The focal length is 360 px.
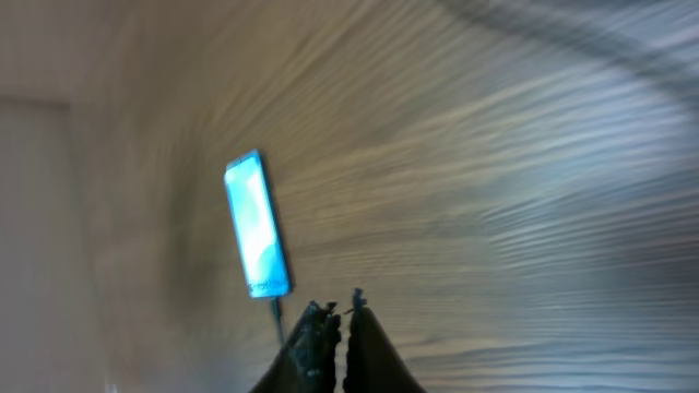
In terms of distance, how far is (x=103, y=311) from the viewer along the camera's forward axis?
841mm

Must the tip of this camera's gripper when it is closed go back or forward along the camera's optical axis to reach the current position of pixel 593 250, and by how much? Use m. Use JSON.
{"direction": "forward", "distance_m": 0.110}

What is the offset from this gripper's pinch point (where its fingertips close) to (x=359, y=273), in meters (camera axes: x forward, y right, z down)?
(0.224, 0.012, 0.036)

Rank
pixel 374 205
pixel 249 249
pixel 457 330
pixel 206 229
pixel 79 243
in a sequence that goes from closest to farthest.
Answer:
pixel 457 330 → pixel 374 205 → pixel 249 249 → pixel 206 229 → pixel 79 243

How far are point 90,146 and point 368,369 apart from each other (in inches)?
37.46

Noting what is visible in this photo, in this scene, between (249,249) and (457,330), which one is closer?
(457,330)

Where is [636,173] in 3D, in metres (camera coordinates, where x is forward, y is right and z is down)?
(0.190, 0.157, -0.012)

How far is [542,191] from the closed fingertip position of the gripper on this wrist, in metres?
0.178

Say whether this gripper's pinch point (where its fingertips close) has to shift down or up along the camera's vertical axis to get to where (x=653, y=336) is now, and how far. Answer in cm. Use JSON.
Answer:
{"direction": "down", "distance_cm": 4.2}

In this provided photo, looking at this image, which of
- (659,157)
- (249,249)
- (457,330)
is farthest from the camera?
(249,249)

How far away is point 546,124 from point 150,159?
0.584 m

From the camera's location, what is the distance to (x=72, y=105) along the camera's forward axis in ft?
2.815

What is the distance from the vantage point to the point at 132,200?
0.654 meters

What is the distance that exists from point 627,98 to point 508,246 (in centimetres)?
10.7

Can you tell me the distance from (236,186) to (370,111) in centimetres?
20.0

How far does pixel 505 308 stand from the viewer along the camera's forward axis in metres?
0.240

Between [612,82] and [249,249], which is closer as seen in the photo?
[612,82]

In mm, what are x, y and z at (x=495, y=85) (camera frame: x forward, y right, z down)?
(232, 98, -72)

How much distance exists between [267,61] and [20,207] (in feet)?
2.651

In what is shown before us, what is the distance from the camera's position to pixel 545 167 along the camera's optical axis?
217mm

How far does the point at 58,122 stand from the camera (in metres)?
0.899

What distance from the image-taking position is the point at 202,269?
19.85 inches

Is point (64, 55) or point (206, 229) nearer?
point (206, 229)

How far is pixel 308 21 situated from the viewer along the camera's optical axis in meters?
0.333

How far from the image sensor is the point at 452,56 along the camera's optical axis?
0.248 meters

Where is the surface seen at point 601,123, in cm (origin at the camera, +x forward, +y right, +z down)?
(19.8, 14.3, -4.0)

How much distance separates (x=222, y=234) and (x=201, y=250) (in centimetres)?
6.4
